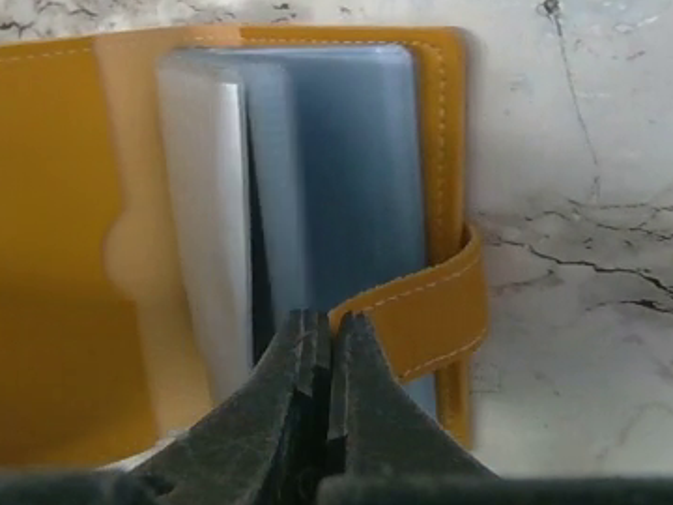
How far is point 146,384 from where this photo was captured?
0.204m

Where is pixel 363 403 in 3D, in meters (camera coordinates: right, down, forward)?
(0.003, 0.018, 0.098)

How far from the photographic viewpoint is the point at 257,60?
0.163 meters

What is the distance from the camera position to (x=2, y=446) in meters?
0.188

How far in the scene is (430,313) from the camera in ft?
0.531

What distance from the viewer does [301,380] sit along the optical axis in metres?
0.108

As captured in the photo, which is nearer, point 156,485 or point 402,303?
point 156,485

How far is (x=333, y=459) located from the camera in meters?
0.086

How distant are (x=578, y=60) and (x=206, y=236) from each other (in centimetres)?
8.6

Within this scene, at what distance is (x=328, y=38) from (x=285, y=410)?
10.4 centimetres

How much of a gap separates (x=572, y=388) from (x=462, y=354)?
2.6cm

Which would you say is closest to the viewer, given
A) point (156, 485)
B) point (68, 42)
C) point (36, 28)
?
point (156, 485)

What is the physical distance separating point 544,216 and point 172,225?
8.6 cm

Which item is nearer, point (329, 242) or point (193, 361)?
point (329, 242)

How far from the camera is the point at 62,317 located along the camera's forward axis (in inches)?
7.43

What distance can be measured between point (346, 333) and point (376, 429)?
1.57 inches

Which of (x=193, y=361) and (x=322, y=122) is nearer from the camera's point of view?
(x=322, y=122)

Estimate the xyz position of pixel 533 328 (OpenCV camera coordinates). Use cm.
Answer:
(4.3, 1.7, 17.7)

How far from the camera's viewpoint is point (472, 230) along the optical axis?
173 mm

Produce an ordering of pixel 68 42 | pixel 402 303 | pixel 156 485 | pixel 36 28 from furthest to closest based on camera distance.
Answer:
pixel 36 28
pixel 68 42
pixel 402 303
pixel 156 485

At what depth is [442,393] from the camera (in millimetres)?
187

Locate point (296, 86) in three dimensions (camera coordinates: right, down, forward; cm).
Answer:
(-0.8, -3.2, 15.8)

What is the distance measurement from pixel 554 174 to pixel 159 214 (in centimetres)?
9.1
